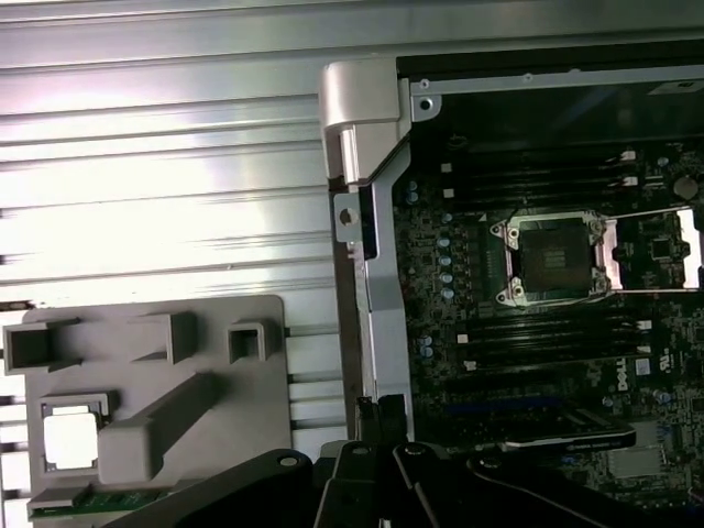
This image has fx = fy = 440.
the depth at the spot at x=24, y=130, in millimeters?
Estimated at 370 mm.
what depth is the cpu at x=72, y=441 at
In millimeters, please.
Maybe 347 mm.
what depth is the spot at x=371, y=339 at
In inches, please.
8.1 in or so.
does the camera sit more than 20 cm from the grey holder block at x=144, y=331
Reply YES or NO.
YES
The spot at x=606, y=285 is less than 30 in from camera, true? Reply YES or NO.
YES
